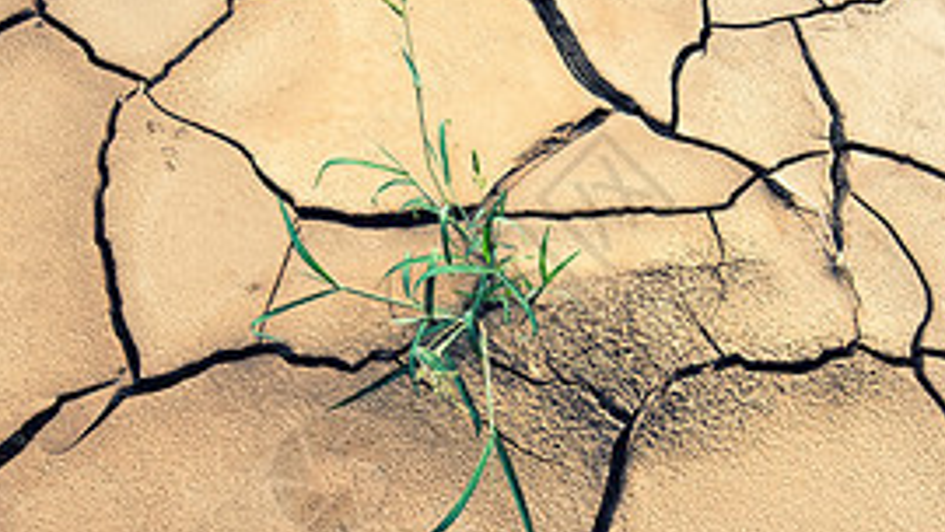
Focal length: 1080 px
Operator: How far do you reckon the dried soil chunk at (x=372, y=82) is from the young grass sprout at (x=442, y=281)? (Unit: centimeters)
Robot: 12.7
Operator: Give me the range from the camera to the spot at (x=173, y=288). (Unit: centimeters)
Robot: 46.7
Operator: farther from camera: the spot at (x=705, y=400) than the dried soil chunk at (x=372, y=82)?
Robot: no
